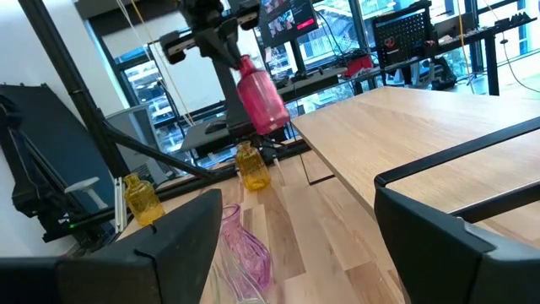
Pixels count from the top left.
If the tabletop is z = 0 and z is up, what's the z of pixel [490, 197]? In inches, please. 6.0
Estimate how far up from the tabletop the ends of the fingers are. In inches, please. 8.1
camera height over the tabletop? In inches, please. 10.3
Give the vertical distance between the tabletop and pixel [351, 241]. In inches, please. 0.0
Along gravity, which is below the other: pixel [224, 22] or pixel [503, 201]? pixel [503, 201]
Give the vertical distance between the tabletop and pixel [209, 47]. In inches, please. 12.2
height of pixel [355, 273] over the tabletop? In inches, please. 0.0
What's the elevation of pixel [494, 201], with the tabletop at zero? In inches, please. 6.0
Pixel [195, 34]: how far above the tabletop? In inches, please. 13.2
